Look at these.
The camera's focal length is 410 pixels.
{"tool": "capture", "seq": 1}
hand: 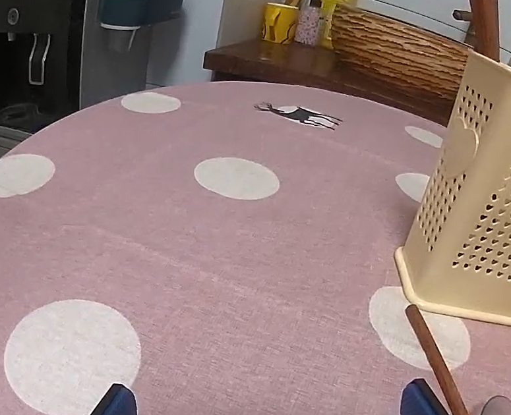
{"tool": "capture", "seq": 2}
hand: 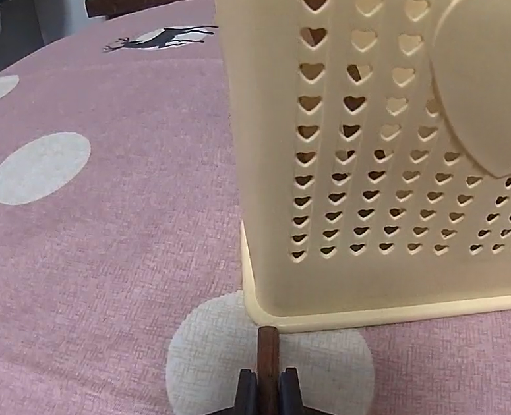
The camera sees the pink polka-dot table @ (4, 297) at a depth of 6.0 inches.
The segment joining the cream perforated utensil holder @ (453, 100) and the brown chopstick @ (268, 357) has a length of 3.8 inches.
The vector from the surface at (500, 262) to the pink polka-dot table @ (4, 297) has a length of 7.9 inches.
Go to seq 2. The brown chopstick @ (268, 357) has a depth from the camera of 5.0 inches.
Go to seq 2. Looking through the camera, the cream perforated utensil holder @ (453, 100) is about 3.0 inches away.
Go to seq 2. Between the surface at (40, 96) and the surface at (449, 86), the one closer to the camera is the surface at (449, 86).
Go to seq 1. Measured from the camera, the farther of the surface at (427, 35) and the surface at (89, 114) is the surface at (427, 35).
